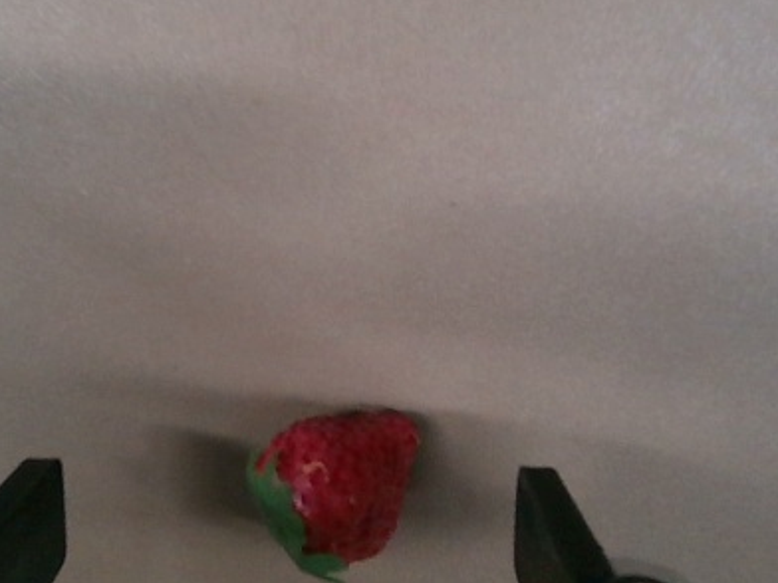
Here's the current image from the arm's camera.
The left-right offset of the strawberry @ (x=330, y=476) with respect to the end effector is 0.9 cm to the right.
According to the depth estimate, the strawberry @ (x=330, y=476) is 15.0 cm from the camera.
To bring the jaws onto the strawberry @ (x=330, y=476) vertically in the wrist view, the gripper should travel 1.3 cm up.
